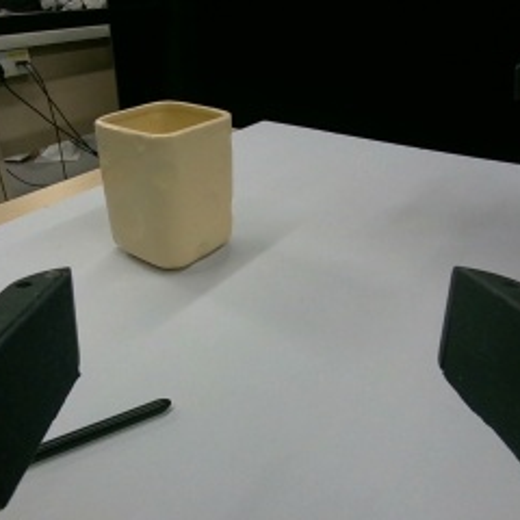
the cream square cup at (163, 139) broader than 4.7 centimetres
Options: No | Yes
Yes
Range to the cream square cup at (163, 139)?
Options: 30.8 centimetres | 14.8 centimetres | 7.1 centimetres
30.8 centimetres
